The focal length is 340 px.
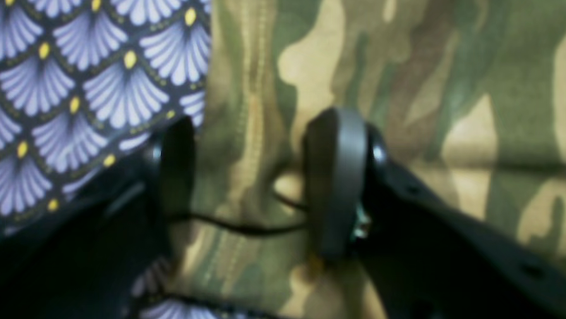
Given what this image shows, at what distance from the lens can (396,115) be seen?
107 millimetres

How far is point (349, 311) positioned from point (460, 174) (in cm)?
5.5

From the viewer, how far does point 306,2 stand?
11.7cm

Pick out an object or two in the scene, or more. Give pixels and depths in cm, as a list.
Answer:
- T-shirt (476,85): 10.5 cm

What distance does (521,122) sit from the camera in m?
0.103

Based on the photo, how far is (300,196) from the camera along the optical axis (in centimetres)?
11.0

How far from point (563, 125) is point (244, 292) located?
108 millimetres

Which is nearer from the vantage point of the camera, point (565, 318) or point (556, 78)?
point (565, 318)

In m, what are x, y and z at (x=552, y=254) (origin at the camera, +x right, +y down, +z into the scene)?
(0.075, 0.026, 0.101)

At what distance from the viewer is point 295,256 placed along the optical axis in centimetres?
11.6

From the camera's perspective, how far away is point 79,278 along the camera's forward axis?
0.214 ft

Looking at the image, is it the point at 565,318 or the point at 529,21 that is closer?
the point at 565,318

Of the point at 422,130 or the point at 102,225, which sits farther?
the point at 422,130

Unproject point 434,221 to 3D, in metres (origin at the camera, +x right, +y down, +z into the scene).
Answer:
(0.029, 0.012, 0.069)

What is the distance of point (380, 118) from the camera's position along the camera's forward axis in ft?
0.353

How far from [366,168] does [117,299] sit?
0.068 m

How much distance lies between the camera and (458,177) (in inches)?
4.12
